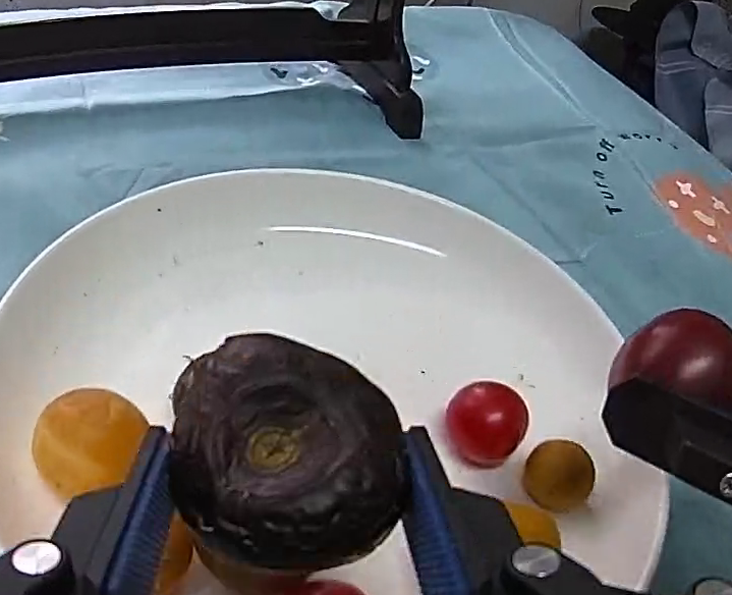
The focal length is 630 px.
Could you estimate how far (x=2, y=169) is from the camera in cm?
30.5

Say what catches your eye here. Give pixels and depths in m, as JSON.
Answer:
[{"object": "white plate", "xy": [356, 267], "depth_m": 0.298}, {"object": "dark wrinkled fruit", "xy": [287, 466], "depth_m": 0.106}]

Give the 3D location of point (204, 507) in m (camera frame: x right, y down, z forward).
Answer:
(-0.028, 0.037, 0.103)

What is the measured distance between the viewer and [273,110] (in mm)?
409

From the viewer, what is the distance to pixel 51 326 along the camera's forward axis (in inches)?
8.60

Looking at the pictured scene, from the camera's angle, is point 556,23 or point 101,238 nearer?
point 101,238

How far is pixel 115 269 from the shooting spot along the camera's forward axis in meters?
0.252

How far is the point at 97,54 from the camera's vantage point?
36.6 centimetres

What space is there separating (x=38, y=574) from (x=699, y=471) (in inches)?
4.98

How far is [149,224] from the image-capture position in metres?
0.268

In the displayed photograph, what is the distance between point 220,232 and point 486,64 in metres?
0.364

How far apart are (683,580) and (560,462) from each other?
8.2 cm

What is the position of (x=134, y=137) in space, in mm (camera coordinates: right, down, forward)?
(-137, -96, 347)

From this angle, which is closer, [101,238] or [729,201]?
[101,238]

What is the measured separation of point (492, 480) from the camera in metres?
0.228

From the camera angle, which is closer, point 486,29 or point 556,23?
point 486,29

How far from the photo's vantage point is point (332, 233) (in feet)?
0.996

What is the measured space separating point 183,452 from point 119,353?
14.3cm
